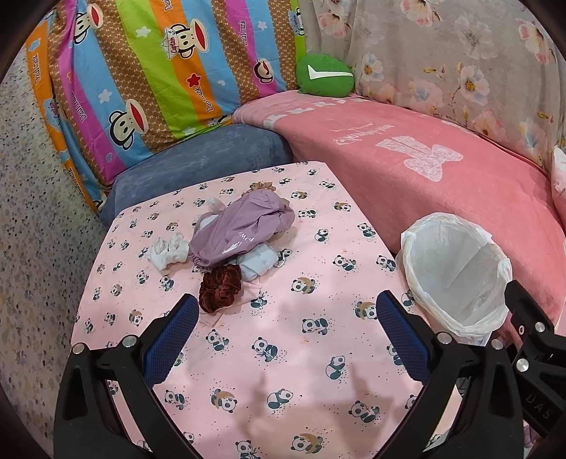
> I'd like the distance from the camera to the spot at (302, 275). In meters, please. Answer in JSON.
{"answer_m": 0.33}
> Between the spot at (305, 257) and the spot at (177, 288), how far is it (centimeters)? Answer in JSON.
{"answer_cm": 22}
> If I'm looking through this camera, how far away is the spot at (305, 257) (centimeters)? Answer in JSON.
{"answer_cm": 35}
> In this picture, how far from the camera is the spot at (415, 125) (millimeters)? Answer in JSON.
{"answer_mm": 672}
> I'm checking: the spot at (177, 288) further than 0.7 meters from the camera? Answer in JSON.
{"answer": false}
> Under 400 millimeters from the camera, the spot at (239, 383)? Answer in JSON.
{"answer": true}
